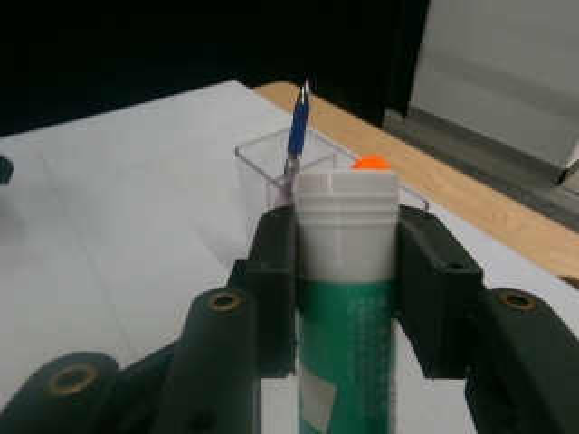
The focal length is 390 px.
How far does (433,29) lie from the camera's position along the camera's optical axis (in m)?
1.660

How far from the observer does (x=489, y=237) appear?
351 mm

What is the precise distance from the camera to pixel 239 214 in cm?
38.3

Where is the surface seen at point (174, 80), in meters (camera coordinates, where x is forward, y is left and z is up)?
(1.268, 0.363, 0.435)

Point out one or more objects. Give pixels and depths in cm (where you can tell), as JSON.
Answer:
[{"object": "blue pen", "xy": [295, 131], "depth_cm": 29.4}, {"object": "orange marker", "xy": [370, 163]}, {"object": "green-and-white glue stick", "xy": [346, 299], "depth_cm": 8.8}]

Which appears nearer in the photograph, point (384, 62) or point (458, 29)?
point (384, 62)

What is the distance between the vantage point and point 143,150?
47.5 centimetres

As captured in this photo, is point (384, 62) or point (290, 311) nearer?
point (290, 311)

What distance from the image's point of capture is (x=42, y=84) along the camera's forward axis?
40.20 inches

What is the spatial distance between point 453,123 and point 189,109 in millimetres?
1535

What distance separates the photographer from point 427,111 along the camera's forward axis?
1.858 meters

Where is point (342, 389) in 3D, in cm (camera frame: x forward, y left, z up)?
(8.9, -1.2, -4.0)

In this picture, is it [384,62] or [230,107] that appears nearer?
[230,107]

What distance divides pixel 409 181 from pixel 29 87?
1.000 m

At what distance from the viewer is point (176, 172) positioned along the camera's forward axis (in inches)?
17.29

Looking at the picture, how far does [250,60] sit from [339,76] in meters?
0.339

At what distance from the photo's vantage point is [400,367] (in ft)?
0.846

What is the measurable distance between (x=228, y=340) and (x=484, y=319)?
4.5 centimetres
